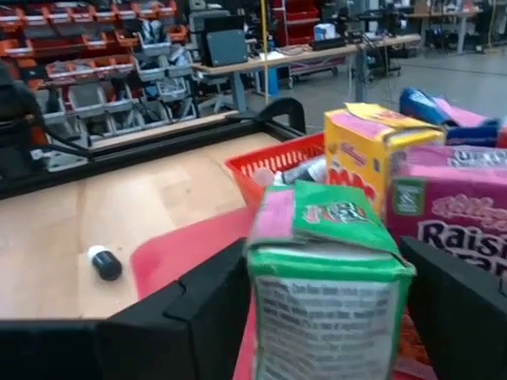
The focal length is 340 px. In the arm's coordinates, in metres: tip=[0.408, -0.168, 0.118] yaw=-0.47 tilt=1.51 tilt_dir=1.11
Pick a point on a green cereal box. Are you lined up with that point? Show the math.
Green cereal box: at (326, 301)
Where the gripper would land, going straight down: (324, 249)
Error right in the picture ~ -0.001 m
Error up in the picture ~ -0.029 m
Picture right, in the arm's axes = (cos(yaw), sin(yaw)) = (cos(-0.47), sin(-0.47)) = (0.892, -0.453)
Picture up, in the arm's axes = (-sin(yaw), cos(yaw)) = (0.453, 0.892)
Move = error right * picture right + error up * picture up = -0.001 * (0.892, -0.453) + (-0.029) * (0.453, 0.892) = (-0.014, -0.025) m
Goal = tip + move = (0.408, -0.168) + (-0.014, -0.025) = (0.394, -0.193) m
Distance to move = sqrt((-0.014)**2 + (-0.025)**2) = 0.029 m
Lined up (within 0.02 m)? 0.029 >= 0.02, so no
